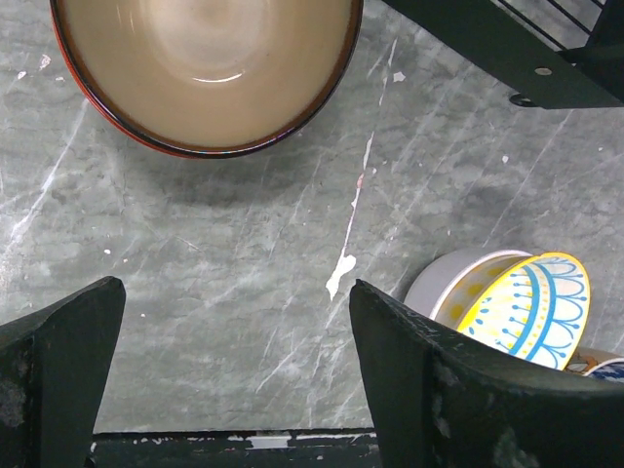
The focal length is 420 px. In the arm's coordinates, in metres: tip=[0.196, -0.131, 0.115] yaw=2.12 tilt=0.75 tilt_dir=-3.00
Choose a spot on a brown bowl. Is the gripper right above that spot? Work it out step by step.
Brown bowl: at (209, 73)
Where the gripper would land: (180, 230)
Error right in the image ≈ 0.010 m
Error up in the image ≈ 0.083 m
Image right, in the arm's axes = (cos(yaw), sin(yaw)) = (cos(2.12), sin(2.12)) = (-0.522, 0.853)
Image up, in the arm's axes = (-sin(yaw), cos(yaw)) = (-0.853, -0.522)
Move = error right · image right + error up · image up = 0.010 · (-0.522, 0.853) + 0.083 · (-0.853, -0.522) = (-0.076, -0.035) m
Target = tip + move = (0.196, -0.131) + (-0.076, -0.035) = (0.120, -0.166) m
Distance to move = √((-0.076)² + (-0.035)²) = 0.084 m
Lined up (within 0.02 m)? 0.084 ≥ 0.02, so no
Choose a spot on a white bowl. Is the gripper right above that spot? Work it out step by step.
White bowl: at (447, 270)
Where the gripper would land: (180, 230)
Error right in the image ≈ 0.161 m
Error up in the image ≈ -0.028 m
Image right, in the arm's axes = (cos(yaw), sin(yaw)) = (cos(2.12), sin(2.12)) = (-0.522, 0.853)
Image up, in the arm's axes = (-sin(yaw), cos(yaw)) = (-0.853, -0.522)
Move = error right · image right + error up · image up = 0.161 · (-0.522, 0.853) + (-0.028) · (-0.853, -0.522) = (-0.060, 0.152) m
Target = tip + move = (0.196, -0.131) + (-0.060, 0.152) = (0.136, 0.021) m
Distance to move = √((-0.060)² + 0.152²) = 0.163 m
Lined up (within 0.02 m)? 0.163 ≥ 0.02, so no
